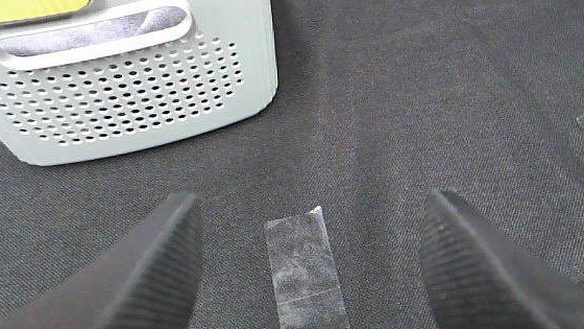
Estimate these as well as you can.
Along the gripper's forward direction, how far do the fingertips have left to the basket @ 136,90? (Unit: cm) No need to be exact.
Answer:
It's 25 cm.
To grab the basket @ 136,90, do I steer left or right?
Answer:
left
